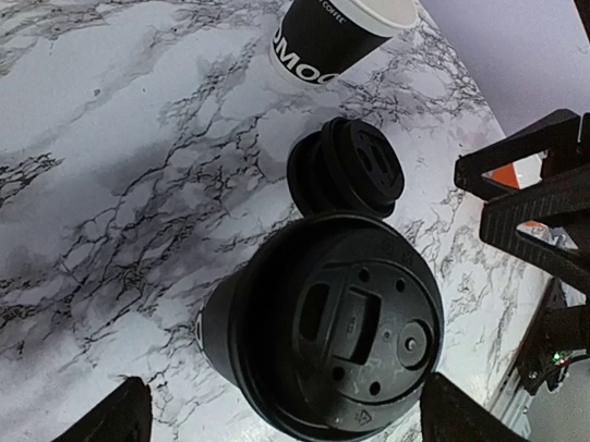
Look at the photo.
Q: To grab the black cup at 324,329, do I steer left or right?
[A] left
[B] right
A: [B] right
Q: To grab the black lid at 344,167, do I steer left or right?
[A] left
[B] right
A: [B] right
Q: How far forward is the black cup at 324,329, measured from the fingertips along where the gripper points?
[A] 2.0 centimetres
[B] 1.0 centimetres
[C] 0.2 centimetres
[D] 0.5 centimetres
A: [A] 2.0 centimetres
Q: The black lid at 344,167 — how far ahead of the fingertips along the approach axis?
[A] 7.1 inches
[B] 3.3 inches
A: [A] 7.1 inches
